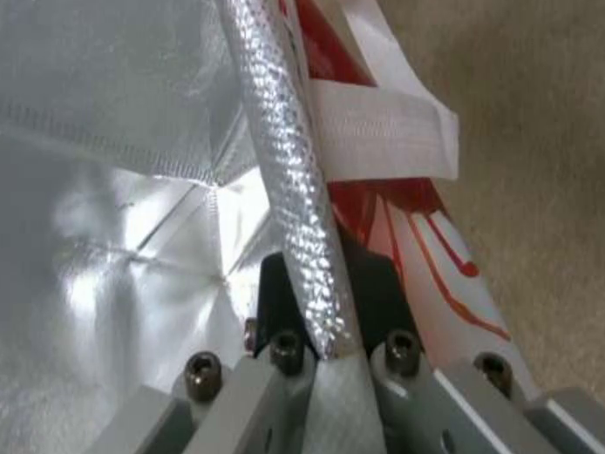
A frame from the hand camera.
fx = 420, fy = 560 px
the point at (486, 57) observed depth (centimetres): 73.1
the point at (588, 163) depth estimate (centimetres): 59.5
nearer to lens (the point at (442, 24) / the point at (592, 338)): point at (592, 338)
